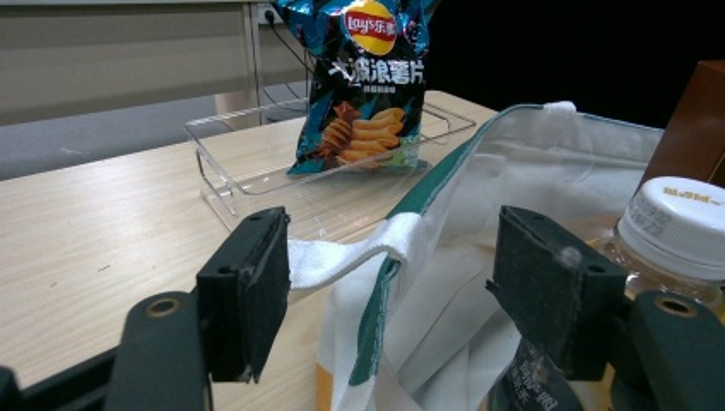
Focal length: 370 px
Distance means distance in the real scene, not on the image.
Input: Judging from the image, how far is the spot at (43, 305) from the spot at (397, 249)? A rough figure will do. Say it as you would aloud.
Output: two hundred seventy-five millimetres
Input: Which is closer to the camera if you compare the spot at (43, 305) and the spot at (170, 245)?
Output: the spot at (43, 305)
Input: Determine whether the spot at (397, 249) is positioned farther from the camera than the spot at (329, 53).
Output: no
